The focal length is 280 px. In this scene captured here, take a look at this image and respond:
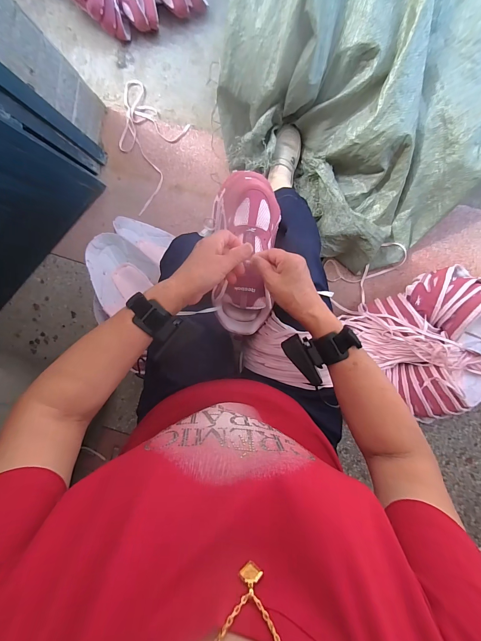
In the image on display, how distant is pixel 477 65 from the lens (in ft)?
2.297

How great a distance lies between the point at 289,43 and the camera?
1.962 feet

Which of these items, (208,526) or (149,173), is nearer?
(208,526)

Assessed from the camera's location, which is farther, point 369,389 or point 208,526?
point 369,389

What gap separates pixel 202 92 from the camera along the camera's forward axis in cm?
89.4

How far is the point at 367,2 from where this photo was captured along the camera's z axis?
59.5 cm

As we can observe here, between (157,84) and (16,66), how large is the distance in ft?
1.470

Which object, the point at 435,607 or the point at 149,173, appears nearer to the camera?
the point at 435,607

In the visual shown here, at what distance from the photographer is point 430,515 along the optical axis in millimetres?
251

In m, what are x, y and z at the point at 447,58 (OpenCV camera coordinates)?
(0.523, -0.665, 0.709)

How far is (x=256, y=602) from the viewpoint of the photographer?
17.1 cm

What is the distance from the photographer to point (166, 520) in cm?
18.6

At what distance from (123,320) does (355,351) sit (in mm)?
272

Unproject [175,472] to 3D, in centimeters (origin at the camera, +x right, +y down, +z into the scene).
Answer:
(-5.0, 11.6, 21.6)

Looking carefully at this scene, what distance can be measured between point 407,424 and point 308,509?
0.172 m

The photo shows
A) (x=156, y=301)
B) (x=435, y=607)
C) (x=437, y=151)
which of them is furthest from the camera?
(x=437, y=151)

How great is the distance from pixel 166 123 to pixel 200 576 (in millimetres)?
1062

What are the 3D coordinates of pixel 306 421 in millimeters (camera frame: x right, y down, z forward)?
(96, 148, 423)

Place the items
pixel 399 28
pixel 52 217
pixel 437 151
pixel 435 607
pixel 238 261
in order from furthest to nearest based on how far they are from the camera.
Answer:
pixel 52 217
pixel 437 151
pixel 399 28
pixel 238 261
pixel 435 607

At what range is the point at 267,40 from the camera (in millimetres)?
622

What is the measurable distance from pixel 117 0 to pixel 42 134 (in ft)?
1.896

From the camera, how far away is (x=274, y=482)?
217 millimetres

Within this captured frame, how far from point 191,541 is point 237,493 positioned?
42mm
